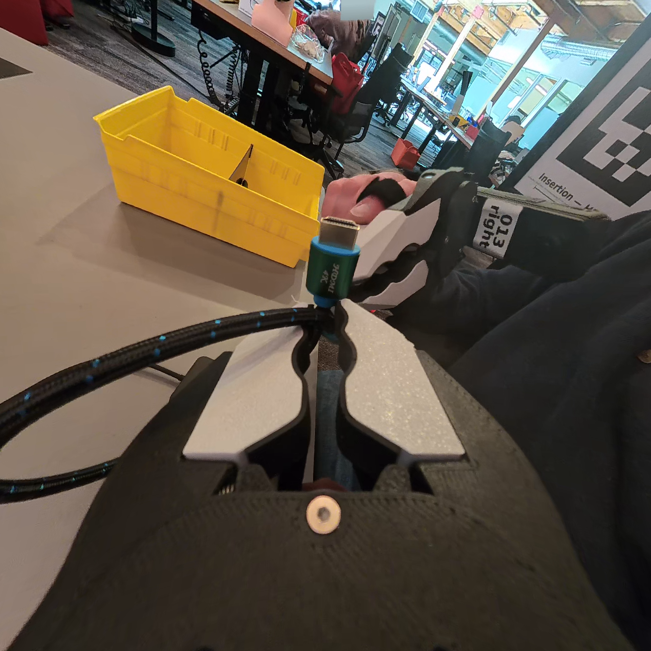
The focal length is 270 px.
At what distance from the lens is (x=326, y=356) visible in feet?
3.61

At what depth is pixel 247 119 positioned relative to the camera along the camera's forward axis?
1.55 meters

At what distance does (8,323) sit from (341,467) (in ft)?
1.17

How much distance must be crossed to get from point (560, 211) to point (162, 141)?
56.2 cm

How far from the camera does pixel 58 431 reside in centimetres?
21.8

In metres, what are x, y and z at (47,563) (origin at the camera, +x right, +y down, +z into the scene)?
(-0.181, 0.155, 0.178)

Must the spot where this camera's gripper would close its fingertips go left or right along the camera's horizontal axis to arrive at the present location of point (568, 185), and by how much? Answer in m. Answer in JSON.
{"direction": "right", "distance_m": 0.427}

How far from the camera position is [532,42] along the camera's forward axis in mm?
4843

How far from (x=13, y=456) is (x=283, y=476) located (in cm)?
20.6

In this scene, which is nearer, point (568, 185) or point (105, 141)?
point (105, 141)

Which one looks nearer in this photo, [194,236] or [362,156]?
[194,236]

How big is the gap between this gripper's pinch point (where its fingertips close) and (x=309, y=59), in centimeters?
187.9

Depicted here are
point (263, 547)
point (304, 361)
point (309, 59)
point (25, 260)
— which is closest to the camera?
point (263, 547)

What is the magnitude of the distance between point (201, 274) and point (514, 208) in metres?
0.35

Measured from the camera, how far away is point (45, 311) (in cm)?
26.5

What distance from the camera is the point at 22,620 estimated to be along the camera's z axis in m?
0.16

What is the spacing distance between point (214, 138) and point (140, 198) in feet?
0.66

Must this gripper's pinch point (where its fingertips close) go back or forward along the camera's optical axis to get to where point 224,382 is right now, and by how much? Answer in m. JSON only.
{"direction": "back", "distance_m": 0.061}

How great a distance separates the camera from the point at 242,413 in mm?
72

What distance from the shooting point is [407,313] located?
40.2 cm

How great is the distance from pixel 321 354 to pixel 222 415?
977 millimetres

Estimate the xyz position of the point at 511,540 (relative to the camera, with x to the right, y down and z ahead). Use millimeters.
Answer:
(33, 39, 49)

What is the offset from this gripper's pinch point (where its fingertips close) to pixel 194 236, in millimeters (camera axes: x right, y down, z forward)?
(-198, -124, 269)

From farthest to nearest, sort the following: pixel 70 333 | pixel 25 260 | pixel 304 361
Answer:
1. pixel 25 260
2. pixel 70 333
3. pixel 304 361

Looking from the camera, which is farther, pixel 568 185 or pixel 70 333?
pixel 568 185

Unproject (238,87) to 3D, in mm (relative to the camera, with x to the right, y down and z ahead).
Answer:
(-889, -2436, 2802)

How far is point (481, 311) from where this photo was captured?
0.41 m
